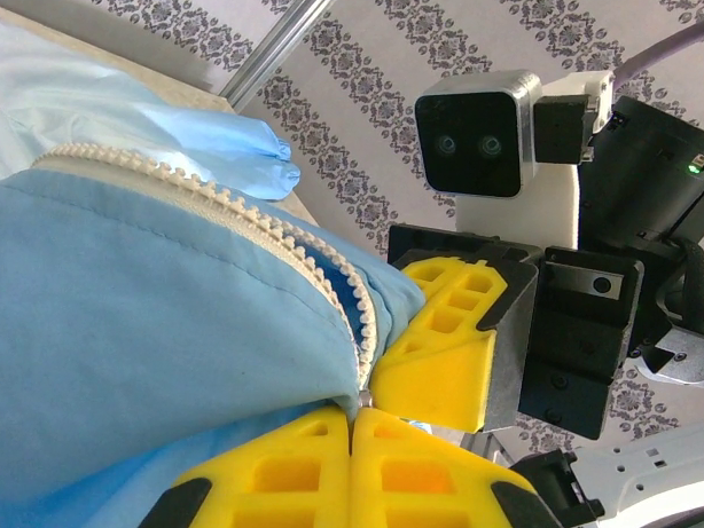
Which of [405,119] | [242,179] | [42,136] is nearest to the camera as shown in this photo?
[42,136]

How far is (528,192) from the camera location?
180mm

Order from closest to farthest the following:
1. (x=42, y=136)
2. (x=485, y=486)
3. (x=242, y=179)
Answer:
(x=485, y=486), (x=42, y=136), (x=242, y=179)

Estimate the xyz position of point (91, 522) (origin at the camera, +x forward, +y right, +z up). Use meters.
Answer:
(0.095, -0.056, -0.056)

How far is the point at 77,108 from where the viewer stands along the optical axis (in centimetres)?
41.6

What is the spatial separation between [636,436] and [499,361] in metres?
0.686

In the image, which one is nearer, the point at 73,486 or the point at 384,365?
the point at 73,486

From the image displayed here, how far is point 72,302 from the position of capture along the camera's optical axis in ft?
0.302

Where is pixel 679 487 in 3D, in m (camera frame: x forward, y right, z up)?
(0.355, 0.260, -0.177)

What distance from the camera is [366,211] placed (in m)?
0.796

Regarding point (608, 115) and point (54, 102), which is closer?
point (608, 115)

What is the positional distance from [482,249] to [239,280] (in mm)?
110

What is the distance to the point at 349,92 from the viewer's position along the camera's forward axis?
797mm

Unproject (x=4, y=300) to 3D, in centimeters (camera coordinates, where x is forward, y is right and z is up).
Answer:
(8.9, -7.0, -0.7)

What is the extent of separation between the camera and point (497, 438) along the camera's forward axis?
2.427 ft

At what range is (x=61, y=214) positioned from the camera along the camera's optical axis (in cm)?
9.6

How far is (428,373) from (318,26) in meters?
0.827

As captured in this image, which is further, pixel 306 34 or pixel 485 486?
pixel 306 34

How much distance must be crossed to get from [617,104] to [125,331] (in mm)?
228

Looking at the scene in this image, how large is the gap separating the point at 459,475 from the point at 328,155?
2.588 ft

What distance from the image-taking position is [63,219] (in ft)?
0.314

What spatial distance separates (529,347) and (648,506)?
0.297 meters

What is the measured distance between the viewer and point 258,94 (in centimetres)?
87.0
